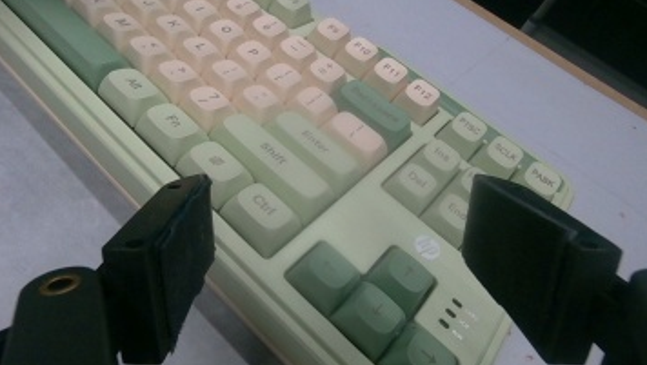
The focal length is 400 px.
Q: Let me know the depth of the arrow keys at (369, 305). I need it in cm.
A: 11.9 cm
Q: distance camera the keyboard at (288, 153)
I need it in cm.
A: 14.7 cm
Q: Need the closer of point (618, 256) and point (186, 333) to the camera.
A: Point (618, 256)
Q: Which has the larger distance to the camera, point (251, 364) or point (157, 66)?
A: Point (157, 66)
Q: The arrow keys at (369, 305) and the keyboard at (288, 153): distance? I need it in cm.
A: 6.2 cm
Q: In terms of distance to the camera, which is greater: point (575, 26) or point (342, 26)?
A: Point (575, 26)
